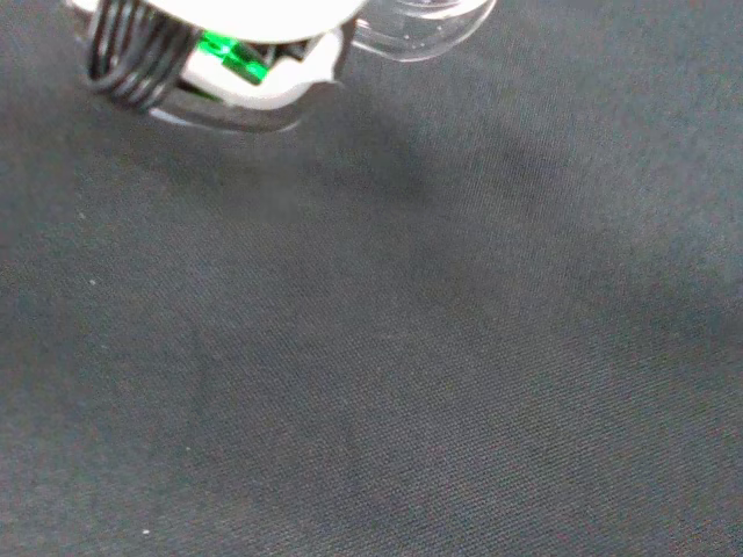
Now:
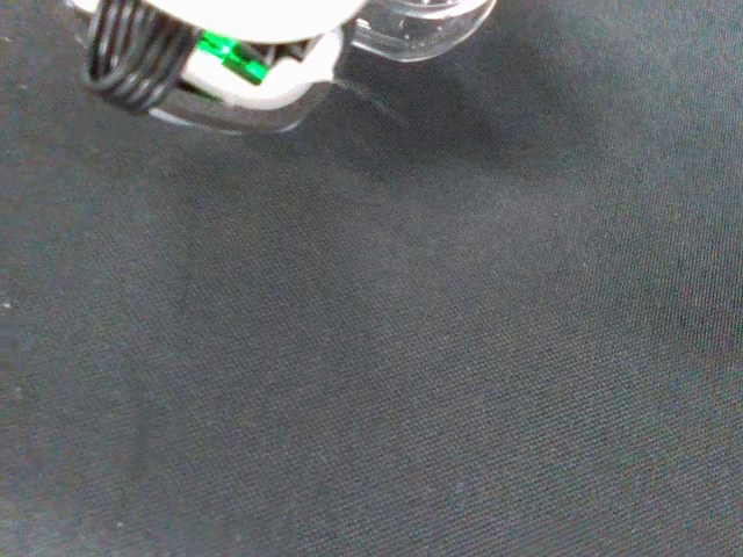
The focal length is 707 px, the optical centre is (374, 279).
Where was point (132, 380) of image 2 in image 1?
[193, 339]
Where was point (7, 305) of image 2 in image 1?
[93, 282]
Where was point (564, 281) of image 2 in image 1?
[535, 264]
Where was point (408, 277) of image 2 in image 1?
[409, 261]
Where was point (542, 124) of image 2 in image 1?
[516, 138]
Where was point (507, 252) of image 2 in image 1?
[489, 241]
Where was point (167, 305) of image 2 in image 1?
[218, 282]
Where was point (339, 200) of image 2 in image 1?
[353, 199]
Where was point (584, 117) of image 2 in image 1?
[551, 132]
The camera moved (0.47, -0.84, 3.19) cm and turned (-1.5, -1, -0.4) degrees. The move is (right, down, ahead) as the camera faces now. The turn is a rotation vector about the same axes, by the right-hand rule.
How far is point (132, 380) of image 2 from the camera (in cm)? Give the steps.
Same point in image 1: (193, 339)
Lens distortion: small
Without the rotation = (193, 339) rotated by (1.5, 1, 0.4) degrees = (206, 319)
Shift in x = 206 - 132 = 74 px
Pixels from centre = 206 - 374 = -168 px
Depth = (focal length × move right - pixels from centre × move ahead) / shift = (707 × 0.47 - (-168) × 3.19) / 74 = (332.29 - (-535.92)) / 74 = 868.21 / 74 = 11.7 cm
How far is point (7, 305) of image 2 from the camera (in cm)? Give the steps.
Same point in image 1: (93, 282)
Lens distortion: small
Without the rotation = (93, 282) rotated by (1.5, 1, 0.4) degrees = (107, 262)
Shift in x = 107 - 7 = 100 px
Pixels from centre = 107 - 374 = -267 px
Depth = (focal length × move right - pixels from centre × move ahead) / shift = (707 × 0.47 - (-267) × 3.19) / 100 = (332.29 - (-851.73)) / 100 = 1184.02 / 100 = 11.8 cm
